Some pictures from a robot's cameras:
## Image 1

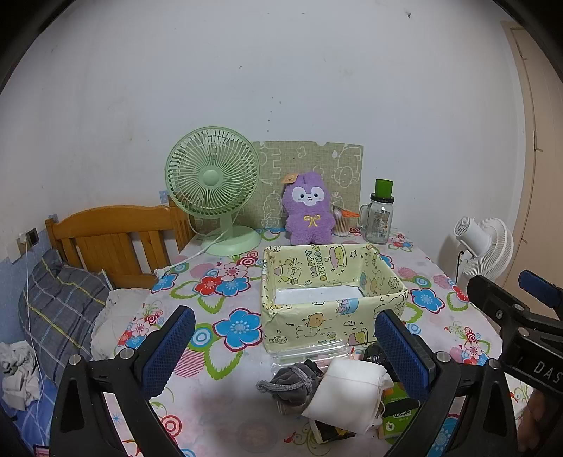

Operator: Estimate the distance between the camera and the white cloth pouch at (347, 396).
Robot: 17.7 centimetres
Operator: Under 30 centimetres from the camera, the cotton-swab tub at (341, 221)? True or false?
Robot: False
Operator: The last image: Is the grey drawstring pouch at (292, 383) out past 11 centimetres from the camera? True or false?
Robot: True
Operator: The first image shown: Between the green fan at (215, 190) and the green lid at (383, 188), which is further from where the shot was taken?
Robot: The green lid
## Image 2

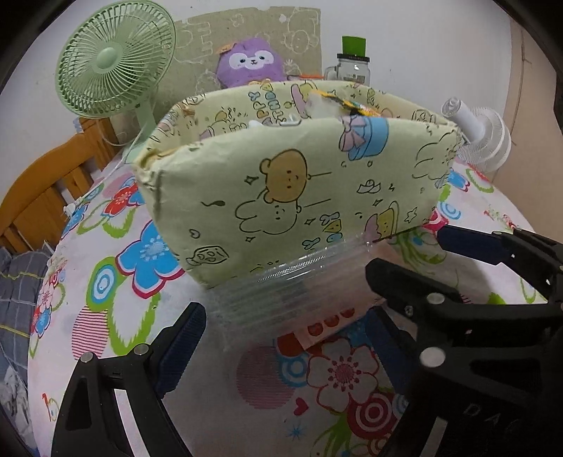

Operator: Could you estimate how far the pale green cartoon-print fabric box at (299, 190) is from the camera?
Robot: 9.1 centimetres
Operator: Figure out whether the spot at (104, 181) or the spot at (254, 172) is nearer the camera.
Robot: The spot at (254, 172)
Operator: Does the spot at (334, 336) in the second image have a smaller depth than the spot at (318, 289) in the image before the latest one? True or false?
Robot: True
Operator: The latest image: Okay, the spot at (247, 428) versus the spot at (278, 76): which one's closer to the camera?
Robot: The spot at (247, 428)
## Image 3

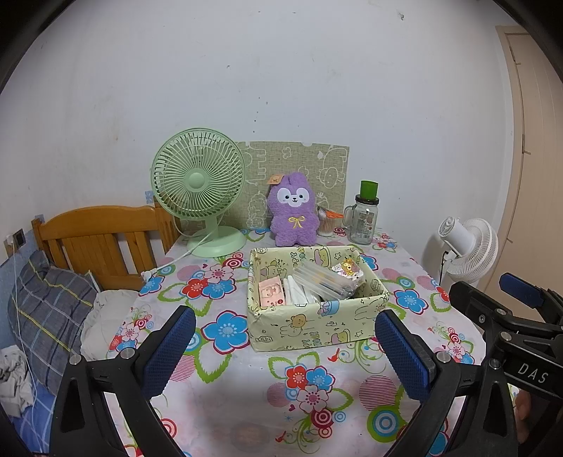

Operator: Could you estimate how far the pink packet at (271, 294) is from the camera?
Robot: 34.4 centimetres
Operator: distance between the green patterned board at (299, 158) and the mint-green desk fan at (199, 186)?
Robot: 34.4 centimetres
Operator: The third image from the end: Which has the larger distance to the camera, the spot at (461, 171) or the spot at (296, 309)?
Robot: The spot at (461, 171)
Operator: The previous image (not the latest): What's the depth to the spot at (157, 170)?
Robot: 6.3 centimetres
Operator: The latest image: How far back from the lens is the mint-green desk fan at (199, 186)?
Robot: 41.9 centimetres
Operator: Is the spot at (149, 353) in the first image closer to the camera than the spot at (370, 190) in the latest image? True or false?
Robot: True
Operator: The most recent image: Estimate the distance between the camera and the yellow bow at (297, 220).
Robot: 58.3 centimetres
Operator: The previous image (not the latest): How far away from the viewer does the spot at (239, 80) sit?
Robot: 31.9 centimetres
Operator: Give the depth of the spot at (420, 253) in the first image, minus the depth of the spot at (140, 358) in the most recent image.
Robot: 48.4 centimetres
